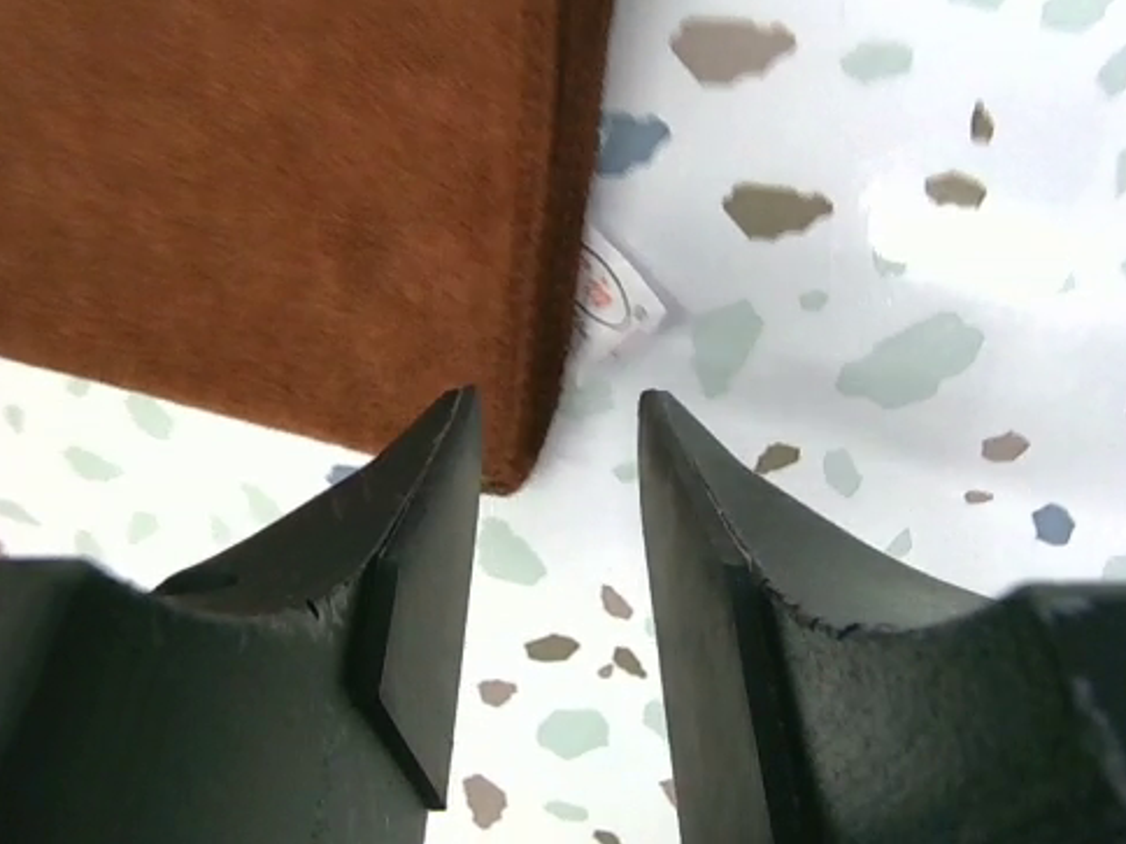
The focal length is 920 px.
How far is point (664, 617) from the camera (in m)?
0.115
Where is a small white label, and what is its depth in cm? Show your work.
Position in the image: (622, 310)
Endpoints: (578, 300), (664, 305)
Span in pixels = √((664 - 578)² + (305 - 300)²) = 86 px
Physical span ≈ 1.7 cm
Depth = focal length × physical span / span in pixels = 920 × 1.7 / 86 = 18.2 cm
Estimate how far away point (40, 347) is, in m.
0.216
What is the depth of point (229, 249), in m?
0.190
